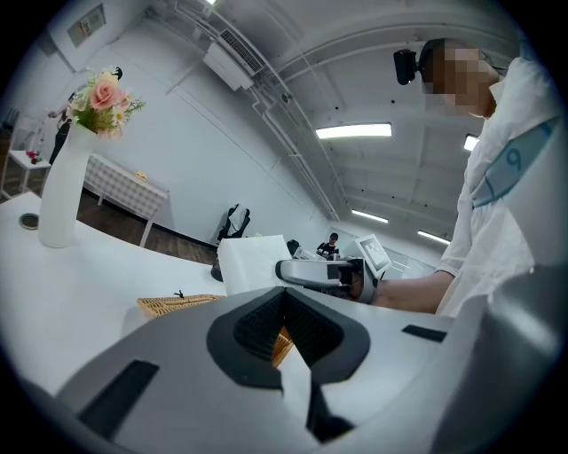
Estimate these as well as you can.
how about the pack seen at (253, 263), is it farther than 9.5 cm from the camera Yes
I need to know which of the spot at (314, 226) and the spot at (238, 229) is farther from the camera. The spot at (314, 226)
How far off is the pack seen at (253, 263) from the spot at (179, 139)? 261 cm
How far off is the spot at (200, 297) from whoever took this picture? 26 cm
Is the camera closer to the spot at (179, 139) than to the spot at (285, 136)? Yes
